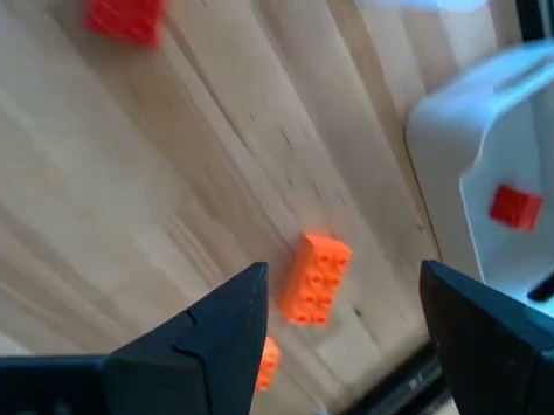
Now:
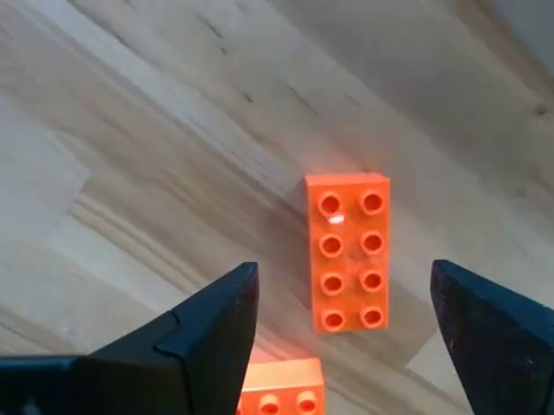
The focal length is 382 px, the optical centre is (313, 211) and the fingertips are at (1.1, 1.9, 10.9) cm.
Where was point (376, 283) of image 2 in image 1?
[329, 303]
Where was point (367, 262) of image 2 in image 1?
[329, 291]
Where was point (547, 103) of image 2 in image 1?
[422, 223]
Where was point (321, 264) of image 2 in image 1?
[307, 288]
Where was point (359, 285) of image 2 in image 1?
[320, 303]
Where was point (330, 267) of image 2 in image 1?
[310, 290]
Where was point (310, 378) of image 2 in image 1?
[272, 349]
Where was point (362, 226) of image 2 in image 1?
[333, 272]
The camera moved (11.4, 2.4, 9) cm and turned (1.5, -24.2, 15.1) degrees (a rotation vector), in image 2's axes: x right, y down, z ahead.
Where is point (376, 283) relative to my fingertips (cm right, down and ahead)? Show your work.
Match in image 1: (329, 303)
Lens distortion: small
Corrected for the turn = (329, 303) rotated by (-1.5, 24.2, -15.1) degrees = (533, 295)
Disparity in x = 533 - 376 = 157 px
Pixels from centre = 533 - 313 = 220 px
Depth = (focal length * move right - pixels from centre * move ahead) / disparity = (382 * 11.4 - 220 * 9) / 157 = (4354.8 - 1980) / 157 = 2374.8 / 157 = 15.1 cm
Right of the camera = (x - centre x) * depth / focal length = (376 - 313) * 15.1 / 382 = 2.5 cm
Down from the camera = (y - centre y) * depth / focal length = (283 - 211) * 15.1 / 382 = 2.8 cm
Offset = (right, down, depth) - fingertips = (2.5, 2.8, 15.1) - (1.1, 1.9, 10.9) = (1.4, 0.9, 4.2) cm
Between the fingers? no
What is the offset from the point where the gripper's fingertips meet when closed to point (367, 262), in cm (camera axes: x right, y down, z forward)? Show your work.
Match in image 1: (329, 291)
Lens distortion: small
Corrected for the turn = (329, 291) rotated by (-1.5, 24.2, -15.1) degrees = (529, 281)
Disparity in x = 529 - 367 = 162 px
Pixels from centre = 529 - 313 = 216 px
Depth = (focal length * move right - pixels from centre * move ahead) / disparity = (382 * 11.4 - 216 * 9) / 162 = (4354.8 - 1944) / 162 = 2410.8 / 162 = 14.9 cm
Right of the camera = (x - centre x) * depth / focal length = (367 - 313) * 14.9 / 382 = 2.1 cm
Down from the camera = (y - centre y) * depth / focal length = (262 - 211) * 14.9 / 382 = 2.0 cm
Offset = (right, down, depth) - fingertips = (2.1, 2.0, 14.9) - (1.1, 1.9, 10.9) = (1.0, 0.1, 4.0) cm
Between the fingers? no
